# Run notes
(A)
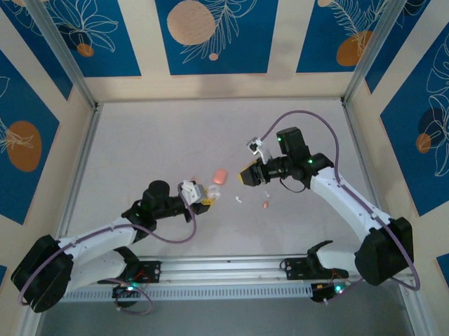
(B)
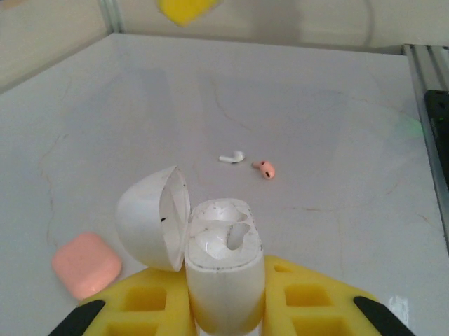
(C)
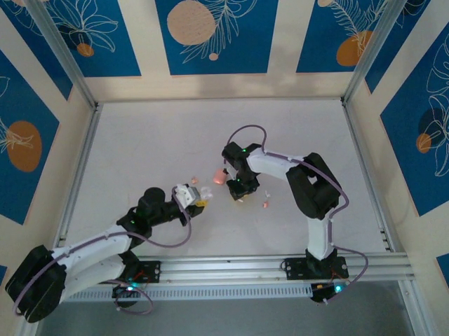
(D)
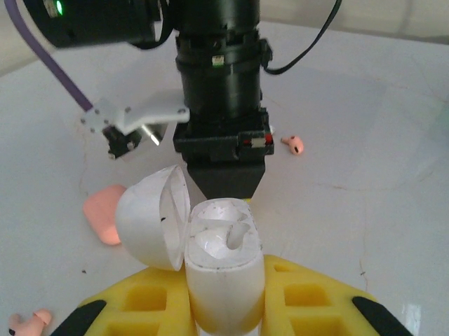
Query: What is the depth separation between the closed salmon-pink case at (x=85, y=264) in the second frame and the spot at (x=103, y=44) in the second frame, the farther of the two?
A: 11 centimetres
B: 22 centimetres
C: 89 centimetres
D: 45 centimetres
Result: D
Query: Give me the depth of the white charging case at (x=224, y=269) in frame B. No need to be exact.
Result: 6 centimetres
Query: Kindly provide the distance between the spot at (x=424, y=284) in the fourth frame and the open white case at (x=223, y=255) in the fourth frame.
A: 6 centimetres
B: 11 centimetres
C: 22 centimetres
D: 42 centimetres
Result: C
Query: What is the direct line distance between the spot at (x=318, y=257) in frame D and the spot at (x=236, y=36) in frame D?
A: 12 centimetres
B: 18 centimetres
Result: B
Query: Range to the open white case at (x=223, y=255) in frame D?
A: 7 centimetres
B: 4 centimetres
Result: A
